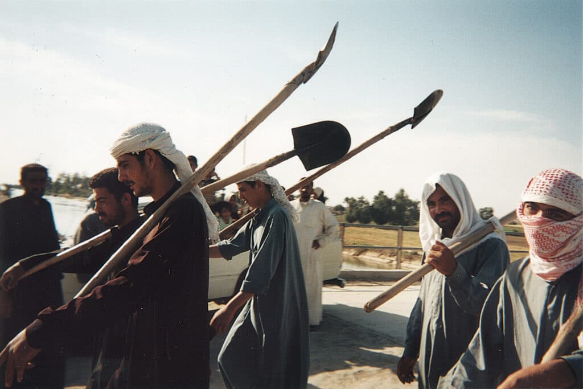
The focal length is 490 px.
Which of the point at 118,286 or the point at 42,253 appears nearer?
the point at 118,286

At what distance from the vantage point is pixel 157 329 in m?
1.88

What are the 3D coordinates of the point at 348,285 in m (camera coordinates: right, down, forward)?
(1.11, 1.76, 9.49)

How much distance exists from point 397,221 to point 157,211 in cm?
2220

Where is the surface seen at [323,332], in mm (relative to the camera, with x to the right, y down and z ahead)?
(392, 1711, 6074)

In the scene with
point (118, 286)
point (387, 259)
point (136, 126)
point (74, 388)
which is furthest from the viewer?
point (387, 259)

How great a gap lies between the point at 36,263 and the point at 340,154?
176cm

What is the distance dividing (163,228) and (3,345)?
164 centimetres

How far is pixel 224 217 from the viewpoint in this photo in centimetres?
697

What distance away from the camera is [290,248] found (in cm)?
306

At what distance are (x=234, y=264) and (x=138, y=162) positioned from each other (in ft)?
13.3

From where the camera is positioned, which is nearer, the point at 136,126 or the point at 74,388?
the point at 136,126

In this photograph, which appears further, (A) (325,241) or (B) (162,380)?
(A) (325,241)

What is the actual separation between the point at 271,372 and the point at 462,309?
1172 millimetres

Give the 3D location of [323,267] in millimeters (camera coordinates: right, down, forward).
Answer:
(443, 1022, 6863)

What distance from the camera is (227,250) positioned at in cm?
332

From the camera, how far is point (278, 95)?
226cm

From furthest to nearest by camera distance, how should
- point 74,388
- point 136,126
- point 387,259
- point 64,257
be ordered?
point 387,259
point 74,388
point 64,257
point 136,126

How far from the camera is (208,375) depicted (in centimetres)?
204

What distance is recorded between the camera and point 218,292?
5.89m

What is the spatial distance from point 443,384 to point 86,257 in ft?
6.32

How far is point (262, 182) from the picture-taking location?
3.25m

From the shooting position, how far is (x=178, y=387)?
6.33 feet
